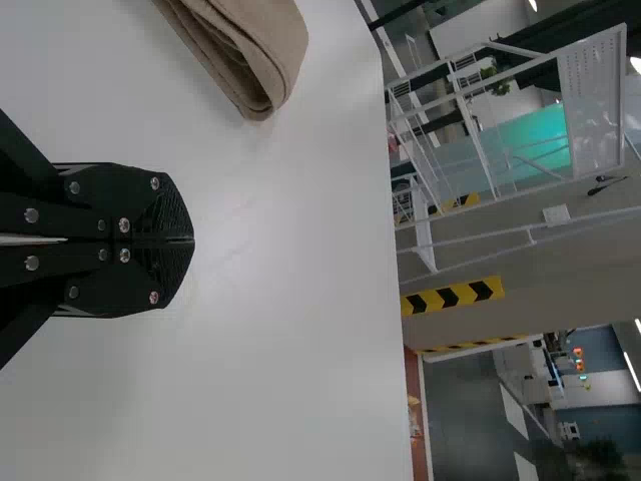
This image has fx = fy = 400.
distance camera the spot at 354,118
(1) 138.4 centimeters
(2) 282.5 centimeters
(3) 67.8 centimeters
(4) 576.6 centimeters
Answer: (3) 67.8 centimeters
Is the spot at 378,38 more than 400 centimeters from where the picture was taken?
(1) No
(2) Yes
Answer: (2) Yes
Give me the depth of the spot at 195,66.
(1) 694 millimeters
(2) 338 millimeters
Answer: (2) 338 millimeters
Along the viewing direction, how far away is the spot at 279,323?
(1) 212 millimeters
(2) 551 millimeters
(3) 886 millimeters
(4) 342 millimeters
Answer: (4) 342 millimeters
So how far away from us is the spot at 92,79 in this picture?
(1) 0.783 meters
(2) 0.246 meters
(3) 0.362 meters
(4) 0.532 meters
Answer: (2) 0.246 meters
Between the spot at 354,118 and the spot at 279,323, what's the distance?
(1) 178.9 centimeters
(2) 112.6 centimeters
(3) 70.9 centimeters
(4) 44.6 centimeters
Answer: (4) 44.6 centimeters
